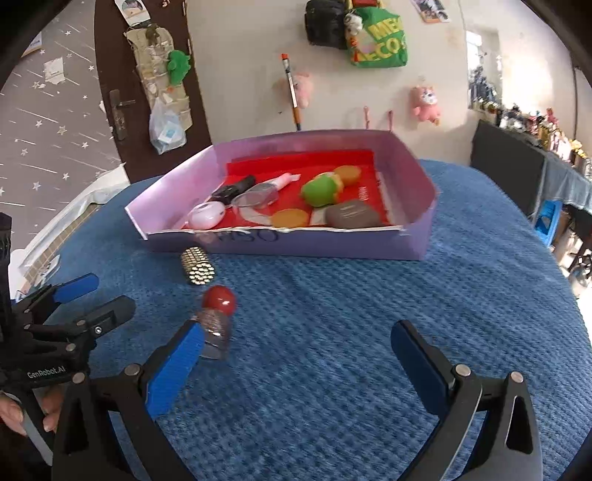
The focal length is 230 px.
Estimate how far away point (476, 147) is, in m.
0.98
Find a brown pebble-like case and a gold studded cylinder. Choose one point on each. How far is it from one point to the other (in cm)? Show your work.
Brown pebble-like case: at (353, 215), depth ~ 20.7 cm
Gold studded cylinder: at (198, 265), depth ~ 18.7 cm
Difference in the image plane ~ 14.8 cm
Depth difference = 20.7 - 18.7 = 2.0 cm
Total distance = sqrt(difference in the image plane**2 + depth difference**2) = sqrt(14.8**2 + 2.0**2) = 14.9 cm
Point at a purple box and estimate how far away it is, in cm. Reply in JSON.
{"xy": [418, 185], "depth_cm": 18.1}
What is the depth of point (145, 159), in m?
0.84
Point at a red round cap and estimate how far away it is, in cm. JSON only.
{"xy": [220, 299], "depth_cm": 15.3}
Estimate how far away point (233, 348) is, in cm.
14.4
